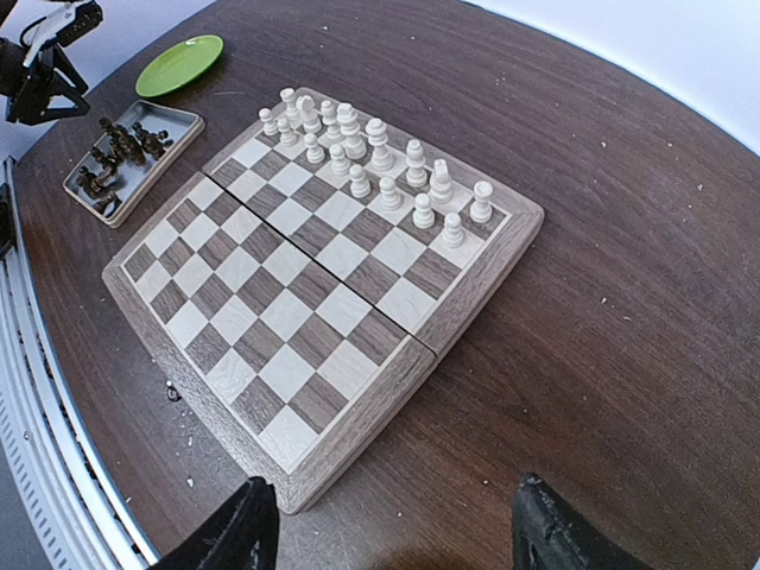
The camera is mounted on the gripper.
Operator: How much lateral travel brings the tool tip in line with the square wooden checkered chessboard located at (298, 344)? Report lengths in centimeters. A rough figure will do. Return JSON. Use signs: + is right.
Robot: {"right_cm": -6}
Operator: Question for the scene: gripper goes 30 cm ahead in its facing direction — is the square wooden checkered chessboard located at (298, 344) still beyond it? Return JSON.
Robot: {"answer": false}
